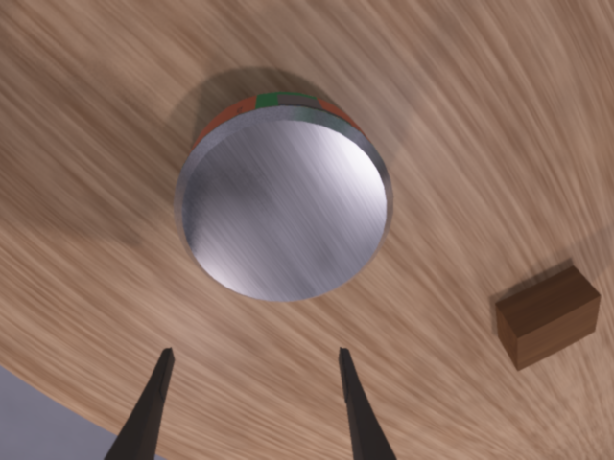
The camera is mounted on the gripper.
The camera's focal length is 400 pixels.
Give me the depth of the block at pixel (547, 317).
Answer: 20 centimetres
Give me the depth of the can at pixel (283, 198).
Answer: 14 centimetres
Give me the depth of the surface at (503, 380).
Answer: 28 centimetres
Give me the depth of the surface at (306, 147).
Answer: 14 centimetres
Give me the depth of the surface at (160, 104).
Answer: 16 centimetres
